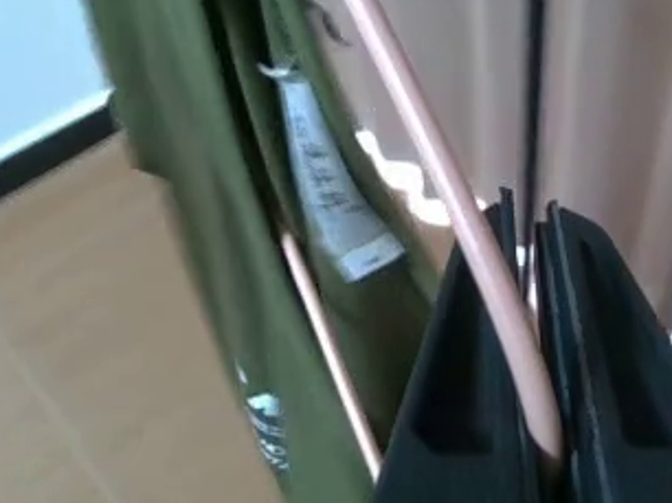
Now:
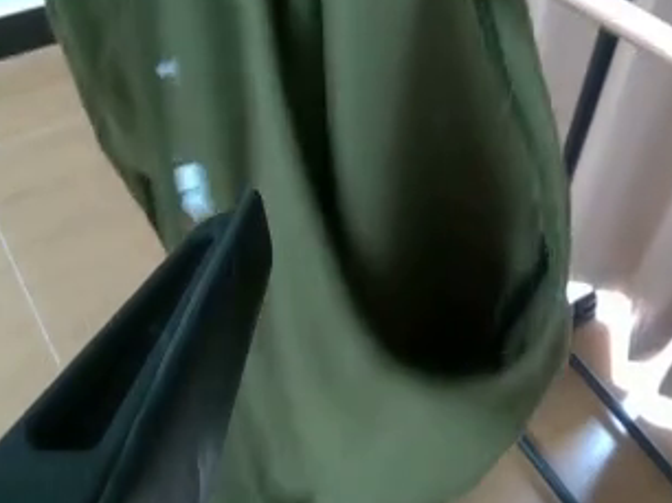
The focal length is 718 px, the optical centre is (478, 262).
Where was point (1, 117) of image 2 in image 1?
[4, 259]
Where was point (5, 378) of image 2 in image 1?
out of view
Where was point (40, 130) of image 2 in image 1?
[43, 263]
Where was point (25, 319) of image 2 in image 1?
[64, 447]
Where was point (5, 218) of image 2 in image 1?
[27, 355]
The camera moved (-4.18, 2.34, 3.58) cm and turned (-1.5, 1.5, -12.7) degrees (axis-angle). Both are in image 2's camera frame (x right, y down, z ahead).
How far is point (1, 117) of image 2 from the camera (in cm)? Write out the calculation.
Match in image 1: (4, 259)
Lens distortion: too large to triangulate
Depth ≈ 140.9 cm
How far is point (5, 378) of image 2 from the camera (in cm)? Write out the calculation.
Match in image 1: out of view, so can't triangulate
Depth ≈ 108.8 cm
